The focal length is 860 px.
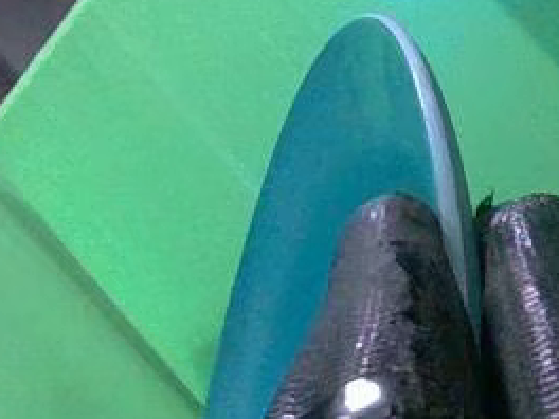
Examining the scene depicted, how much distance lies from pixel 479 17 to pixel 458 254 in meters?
0.426

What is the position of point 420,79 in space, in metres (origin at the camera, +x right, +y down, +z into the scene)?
(0.018, -0.017, 0.110)

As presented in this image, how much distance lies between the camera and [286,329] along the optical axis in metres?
0.245

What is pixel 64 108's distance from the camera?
0.643 metres

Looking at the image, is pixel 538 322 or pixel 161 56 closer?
pixel 538 322

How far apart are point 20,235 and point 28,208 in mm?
23

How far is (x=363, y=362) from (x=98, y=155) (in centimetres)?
59.9

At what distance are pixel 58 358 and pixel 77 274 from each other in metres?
0.070

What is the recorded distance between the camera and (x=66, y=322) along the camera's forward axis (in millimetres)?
678

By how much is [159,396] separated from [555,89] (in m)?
0.385

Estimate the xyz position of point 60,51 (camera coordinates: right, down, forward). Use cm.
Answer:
(-15.5, -11.3, 62.7)

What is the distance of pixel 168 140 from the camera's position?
2.003ft

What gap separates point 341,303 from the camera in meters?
0.072

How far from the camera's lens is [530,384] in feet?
0.212

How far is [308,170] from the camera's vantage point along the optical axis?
0.228 meters

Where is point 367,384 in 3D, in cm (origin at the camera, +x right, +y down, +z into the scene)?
(0.6, 1.3, 6.2)

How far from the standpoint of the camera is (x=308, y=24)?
1.739 ft

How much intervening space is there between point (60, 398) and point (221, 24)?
29.1cm

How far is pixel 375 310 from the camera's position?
0.224ft
